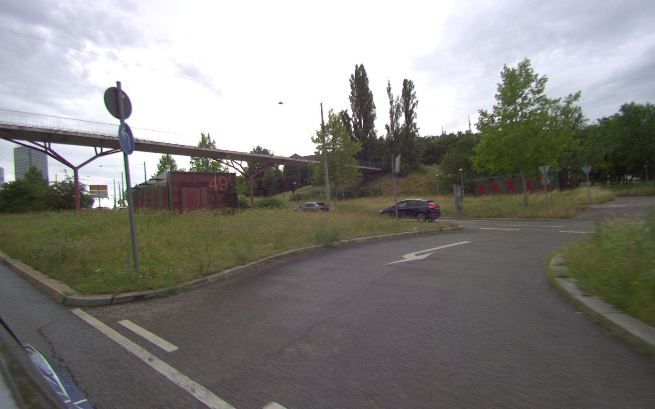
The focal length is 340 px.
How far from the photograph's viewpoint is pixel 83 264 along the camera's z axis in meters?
7.69

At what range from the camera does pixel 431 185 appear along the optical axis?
58386mm

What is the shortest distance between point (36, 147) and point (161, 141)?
10.4 m

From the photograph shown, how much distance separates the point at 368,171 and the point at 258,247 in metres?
56.6

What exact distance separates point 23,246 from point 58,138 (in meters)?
25.4

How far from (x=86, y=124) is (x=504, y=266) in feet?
121

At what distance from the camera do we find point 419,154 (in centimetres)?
6410

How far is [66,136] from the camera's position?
30589 mm

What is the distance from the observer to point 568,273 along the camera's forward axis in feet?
18.4

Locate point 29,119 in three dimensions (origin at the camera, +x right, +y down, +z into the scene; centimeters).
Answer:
(-2480, -692, 2880)

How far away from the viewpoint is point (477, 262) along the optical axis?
25.1ft

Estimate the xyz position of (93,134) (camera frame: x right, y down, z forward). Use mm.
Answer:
(-23853, -6957, 35425)

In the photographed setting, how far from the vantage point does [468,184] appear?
52428 millimetres

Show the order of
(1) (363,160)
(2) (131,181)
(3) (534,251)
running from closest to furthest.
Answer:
(2) (131,181)
(3) (534,251)
(1) (363,160)

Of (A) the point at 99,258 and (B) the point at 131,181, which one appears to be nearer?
(B) the point at 131,181

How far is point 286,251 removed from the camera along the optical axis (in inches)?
386

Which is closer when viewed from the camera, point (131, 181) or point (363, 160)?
point (131, 181)

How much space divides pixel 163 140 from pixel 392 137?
4394cm

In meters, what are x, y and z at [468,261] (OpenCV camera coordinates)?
(3.34, 1.31, 7.80)

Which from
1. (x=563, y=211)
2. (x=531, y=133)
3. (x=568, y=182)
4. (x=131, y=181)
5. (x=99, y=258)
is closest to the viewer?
(x=131, y=181)

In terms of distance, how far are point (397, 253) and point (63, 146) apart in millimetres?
37096

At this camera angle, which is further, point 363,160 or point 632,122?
point 363,160

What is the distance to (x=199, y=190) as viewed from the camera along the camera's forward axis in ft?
69.0
